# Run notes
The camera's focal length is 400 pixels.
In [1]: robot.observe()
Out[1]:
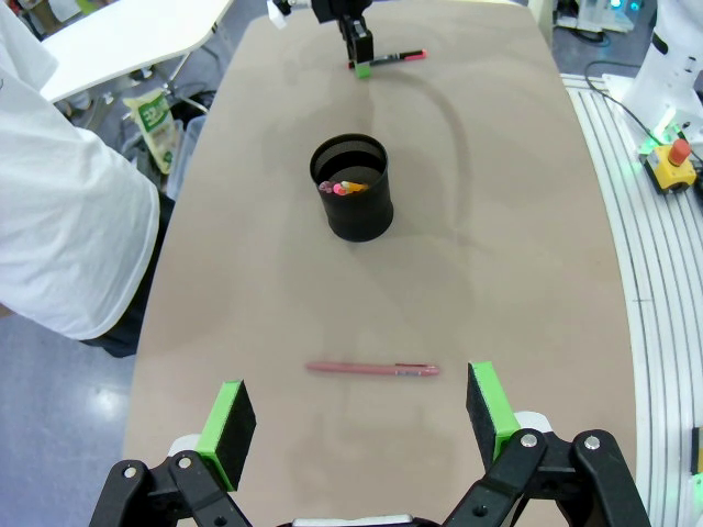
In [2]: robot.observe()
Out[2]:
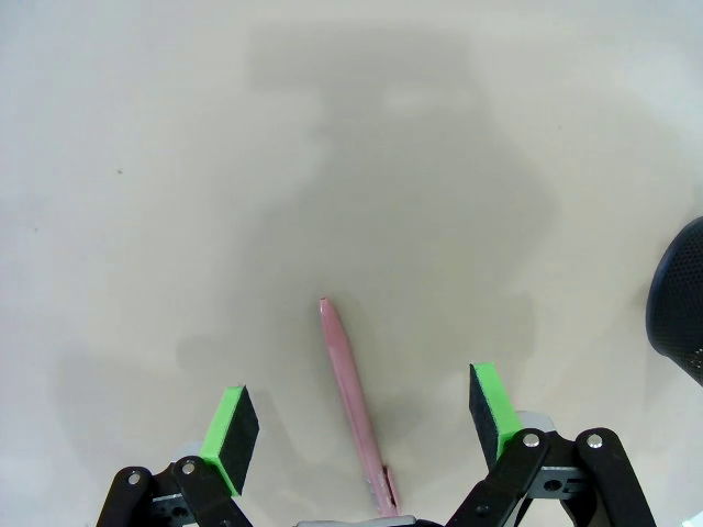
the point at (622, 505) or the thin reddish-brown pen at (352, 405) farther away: The thin reddish-brown pen at (352, 405)
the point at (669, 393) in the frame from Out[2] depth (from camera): 0.185 m
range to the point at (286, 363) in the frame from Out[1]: 0.431 m
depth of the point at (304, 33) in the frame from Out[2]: 0.122 m
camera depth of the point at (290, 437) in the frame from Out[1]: 0.397 m
